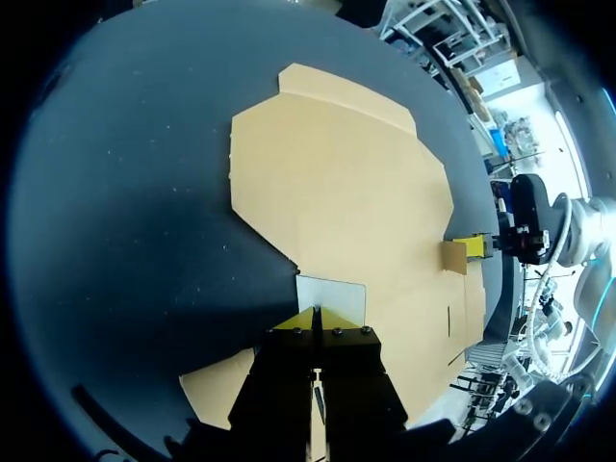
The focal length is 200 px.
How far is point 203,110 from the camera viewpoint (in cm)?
10.2

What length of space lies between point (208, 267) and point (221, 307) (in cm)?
2.3

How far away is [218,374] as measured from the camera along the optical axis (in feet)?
0.287

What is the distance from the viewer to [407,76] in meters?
0.272

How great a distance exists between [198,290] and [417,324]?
195mm

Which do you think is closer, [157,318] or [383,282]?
[157,318]

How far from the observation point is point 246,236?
0.362ft

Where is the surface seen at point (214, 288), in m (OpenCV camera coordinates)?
(-0.056, 0.027, 0.098)

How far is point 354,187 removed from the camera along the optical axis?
153 millimetres

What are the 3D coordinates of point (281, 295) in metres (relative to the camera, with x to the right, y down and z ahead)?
(-0.021, 0.034, 0.116)

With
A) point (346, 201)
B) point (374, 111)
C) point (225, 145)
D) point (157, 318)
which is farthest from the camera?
point (374, 111)

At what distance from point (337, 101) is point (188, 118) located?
131 mm

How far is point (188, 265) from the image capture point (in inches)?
3.63

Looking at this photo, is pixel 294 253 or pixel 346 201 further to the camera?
pixel 346 201

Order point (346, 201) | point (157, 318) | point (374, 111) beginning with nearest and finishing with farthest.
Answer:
point (157, 318)
point (346, 201)
point (374, 111)

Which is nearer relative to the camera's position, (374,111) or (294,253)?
(294,253)

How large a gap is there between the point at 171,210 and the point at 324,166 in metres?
0.107

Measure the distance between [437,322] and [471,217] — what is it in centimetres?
21.5

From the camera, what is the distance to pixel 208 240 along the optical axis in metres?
0.099

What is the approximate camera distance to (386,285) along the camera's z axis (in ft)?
0.516

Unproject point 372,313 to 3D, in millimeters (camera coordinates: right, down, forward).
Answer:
(43, 59, 147)

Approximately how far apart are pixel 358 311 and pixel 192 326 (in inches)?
4.36

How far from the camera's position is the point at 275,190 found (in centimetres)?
12.1
